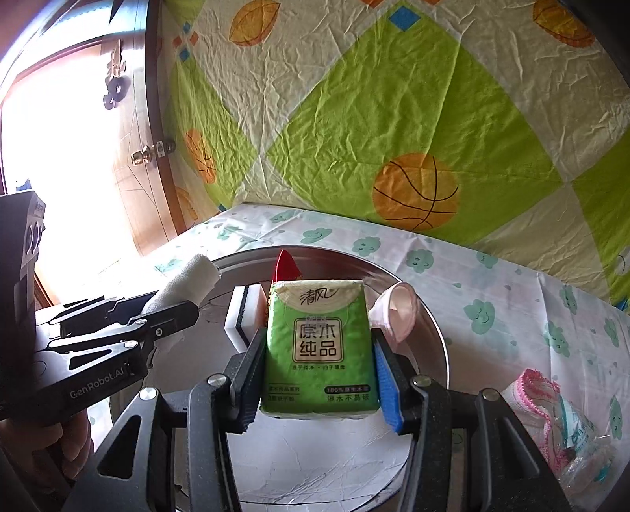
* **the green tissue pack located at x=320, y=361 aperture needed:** 0.046 meters.
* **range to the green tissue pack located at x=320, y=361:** 0.098 meters.
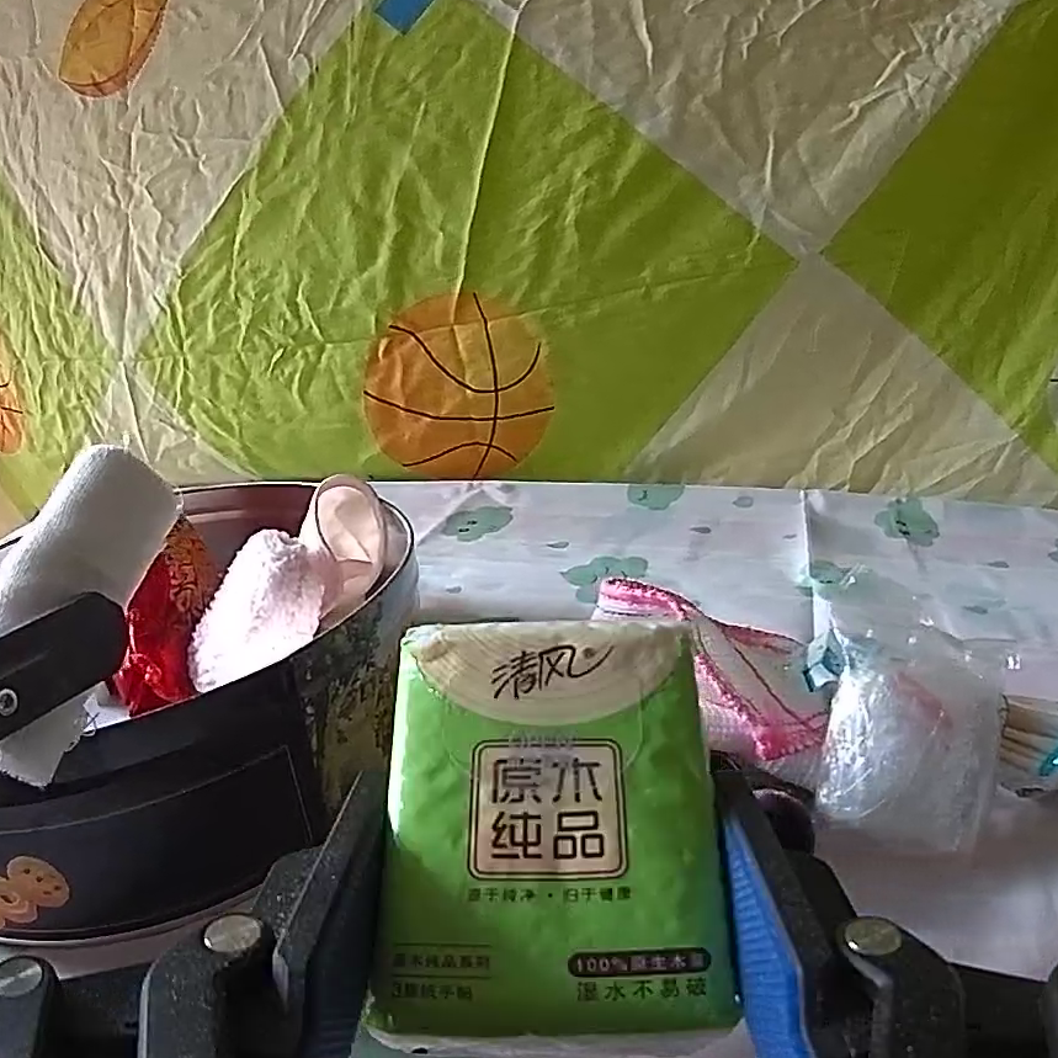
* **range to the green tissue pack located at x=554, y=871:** 0.099 meters.
